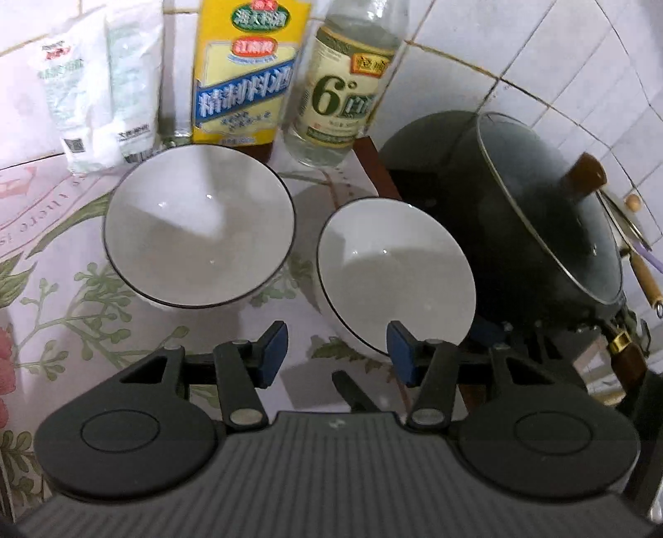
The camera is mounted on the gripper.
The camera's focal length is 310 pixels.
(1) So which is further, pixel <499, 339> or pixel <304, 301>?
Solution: pixel <304, 301>
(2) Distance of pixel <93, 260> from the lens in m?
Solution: 0.180
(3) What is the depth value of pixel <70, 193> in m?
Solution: 0.195
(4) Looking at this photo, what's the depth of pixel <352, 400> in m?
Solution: 0.198
